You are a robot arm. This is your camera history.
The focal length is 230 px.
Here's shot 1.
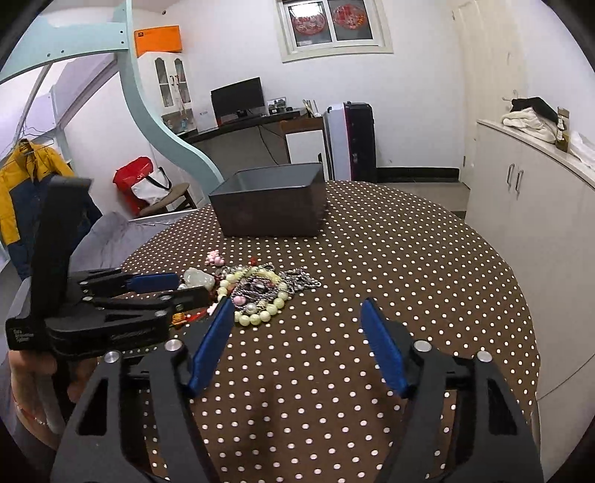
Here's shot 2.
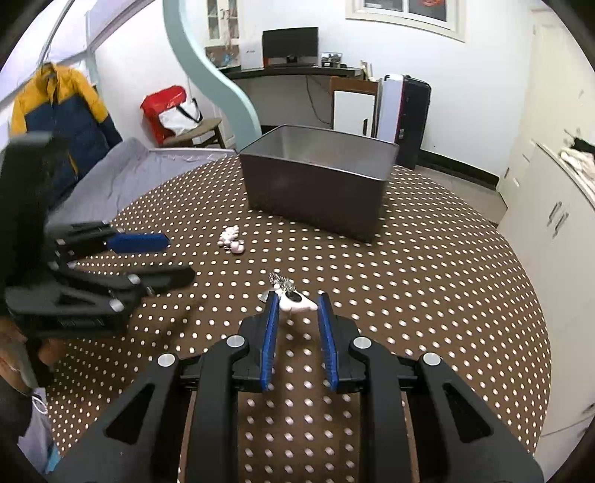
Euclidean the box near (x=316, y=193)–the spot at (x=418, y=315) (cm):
13.1
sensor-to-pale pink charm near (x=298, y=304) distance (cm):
12.4
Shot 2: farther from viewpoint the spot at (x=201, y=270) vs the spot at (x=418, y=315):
spot at (x=201, y=270)
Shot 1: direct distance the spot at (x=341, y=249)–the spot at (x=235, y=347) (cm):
15.2
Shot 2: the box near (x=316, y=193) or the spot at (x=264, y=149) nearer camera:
box near (x=316, y=193)
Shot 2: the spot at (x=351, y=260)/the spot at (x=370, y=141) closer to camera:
spot at (x=351, y=260)
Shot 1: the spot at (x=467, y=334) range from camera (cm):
13.6
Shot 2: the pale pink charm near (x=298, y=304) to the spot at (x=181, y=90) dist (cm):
198.4
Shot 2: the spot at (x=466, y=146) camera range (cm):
154.8
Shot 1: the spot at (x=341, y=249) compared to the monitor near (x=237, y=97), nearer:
spot at (x=341, y=249)
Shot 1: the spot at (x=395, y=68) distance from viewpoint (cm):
148.3
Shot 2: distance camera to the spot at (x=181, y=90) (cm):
136.5
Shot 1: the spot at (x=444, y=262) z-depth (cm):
20.4
